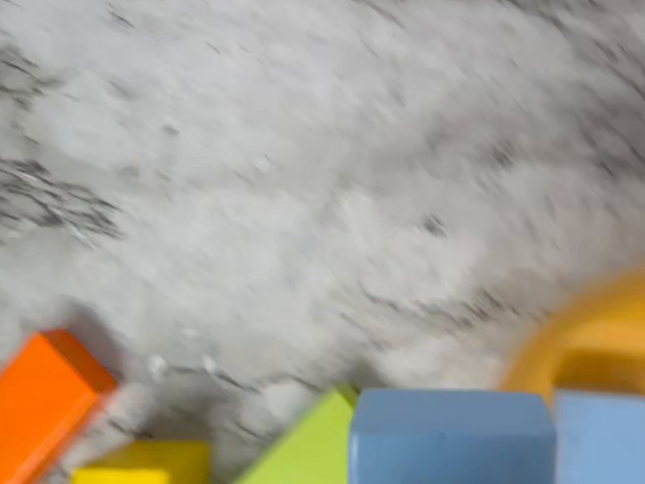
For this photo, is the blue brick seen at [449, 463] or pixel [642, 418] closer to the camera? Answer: The blue brick seen at [449, 463]
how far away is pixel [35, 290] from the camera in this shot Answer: 9.4 inches
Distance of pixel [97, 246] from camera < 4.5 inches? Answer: No
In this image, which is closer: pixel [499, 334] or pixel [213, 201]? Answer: Pixel [499, 334]
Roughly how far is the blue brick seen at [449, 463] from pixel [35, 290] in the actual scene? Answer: 7.8 inches
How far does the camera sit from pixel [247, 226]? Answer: 8.7 inches
